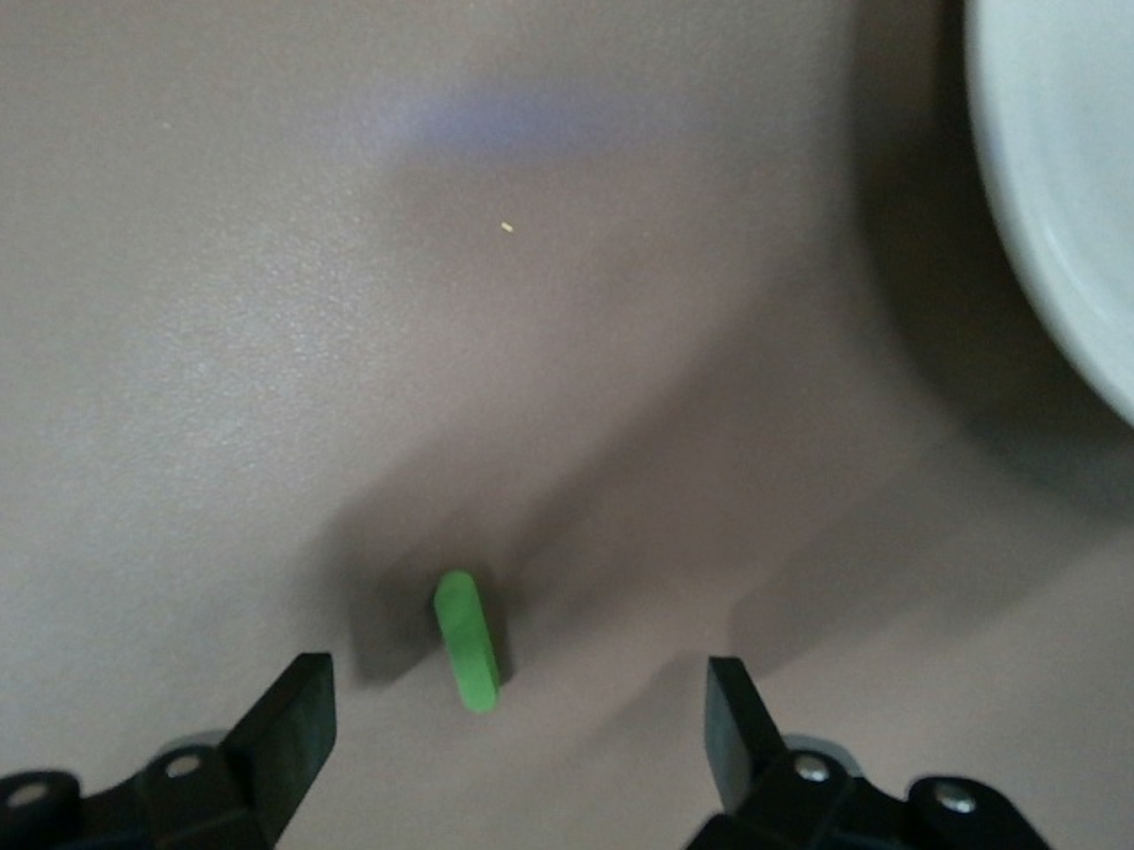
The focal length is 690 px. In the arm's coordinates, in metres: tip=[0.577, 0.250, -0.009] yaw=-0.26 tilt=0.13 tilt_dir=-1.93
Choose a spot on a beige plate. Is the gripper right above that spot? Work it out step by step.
Beige plate: at (1064, 177)
Spot straight below the gripper: (526, 677)
Gap right in the picture ≈ 0.102 m
Gap up in the picture ≈ 0.111 m
Picture right, in the arm's axes = (cos(yaw), sin(yaw)) = (cos(-0.26), sin(-0.26)) = (0.966, -0.257)
Picture up, in the arm's axes = (-sin(yaw), cos(yaw)) = (0.257, 0.966)
Move = gap right * picture right + gap up * picture up = 0.102 * (0.966, -0.257) + 0.111 * (0.257, 0.966) = (0.127, 0.081) m
Goal = tip + move = (0.577, 0.250) + (0.127, 0.081) = (0.704, 0.331) m
Length of the move = sqrt(0.127^2 + 0.081^2) = 0.151 m
Lined up (within 0.02 m)? 0.151 >= 0.02, so no
